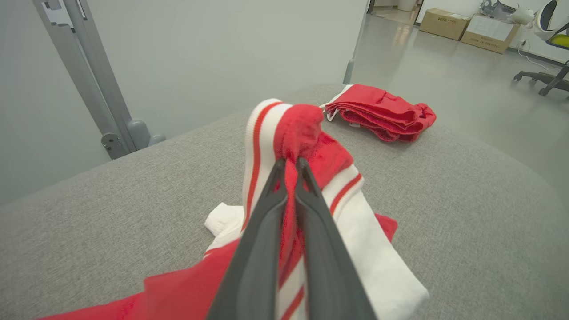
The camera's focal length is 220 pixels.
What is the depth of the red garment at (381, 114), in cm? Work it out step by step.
Actual span ≈ 12.9 cm
Opposite edges: (335, 99), (424, 129)
Span in pixels = √((424 - 335)² + (129 - 99)²) = 94 px
Distance from the camera = focal length × actual span / span in pixels = 220 × 12.9 / 94 = 30.2 cm
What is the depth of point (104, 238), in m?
0.171
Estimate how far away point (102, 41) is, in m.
0.383
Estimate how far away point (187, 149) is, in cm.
26.5
